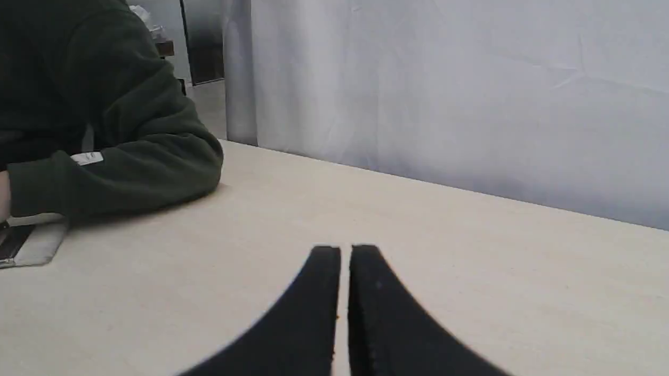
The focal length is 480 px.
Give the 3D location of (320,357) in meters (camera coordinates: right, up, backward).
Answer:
(-0.002, -0.024, -0.068)

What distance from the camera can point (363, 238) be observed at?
23.79 inches

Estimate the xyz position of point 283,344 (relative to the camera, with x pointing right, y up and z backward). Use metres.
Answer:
(-0.008, -0.023, -0.072)

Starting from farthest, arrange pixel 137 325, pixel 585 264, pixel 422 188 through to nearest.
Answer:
pixel 422 188
pixel 585 264
pixel 137 325

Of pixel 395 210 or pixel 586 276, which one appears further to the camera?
pixel 395 210

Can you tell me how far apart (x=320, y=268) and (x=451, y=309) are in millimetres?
399

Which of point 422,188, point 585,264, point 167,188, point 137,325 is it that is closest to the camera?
point 137,325

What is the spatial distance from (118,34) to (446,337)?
672 mm

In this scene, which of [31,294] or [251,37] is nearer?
[31,294]

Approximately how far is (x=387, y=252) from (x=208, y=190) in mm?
302

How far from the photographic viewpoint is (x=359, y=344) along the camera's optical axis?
0.092m

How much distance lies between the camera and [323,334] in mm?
76

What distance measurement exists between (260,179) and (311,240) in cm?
23.8

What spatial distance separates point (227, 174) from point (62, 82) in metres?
0.285

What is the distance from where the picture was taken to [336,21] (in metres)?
0.772

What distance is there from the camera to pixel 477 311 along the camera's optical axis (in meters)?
0.463

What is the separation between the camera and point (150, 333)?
17.59 inches

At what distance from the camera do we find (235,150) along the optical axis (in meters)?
0.962

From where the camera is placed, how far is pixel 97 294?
0.507 meters

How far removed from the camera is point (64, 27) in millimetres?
616

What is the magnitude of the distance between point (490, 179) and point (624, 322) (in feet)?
1.061

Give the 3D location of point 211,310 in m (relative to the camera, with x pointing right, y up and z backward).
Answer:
(-0.121, -0.121, -0.475)
